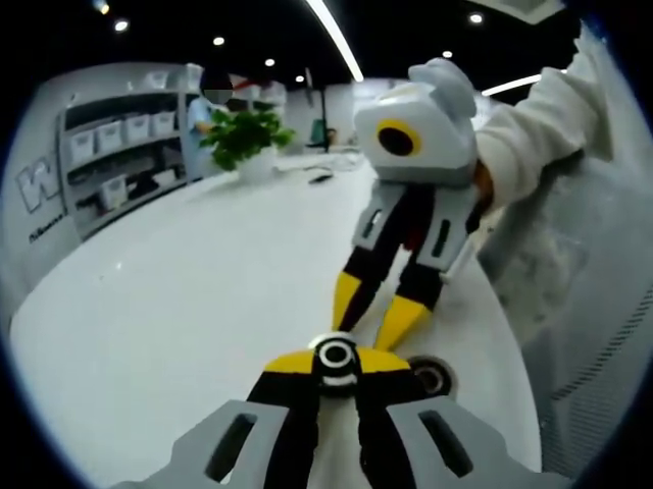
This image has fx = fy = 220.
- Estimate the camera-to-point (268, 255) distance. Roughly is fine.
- Around 27 cm
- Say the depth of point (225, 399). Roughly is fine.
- Around 11 cm
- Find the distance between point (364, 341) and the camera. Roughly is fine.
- Around 15 cm
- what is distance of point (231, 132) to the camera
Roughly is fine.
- Around 60 cm
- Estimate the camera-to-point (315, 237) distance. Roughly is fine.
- Around 31 cm
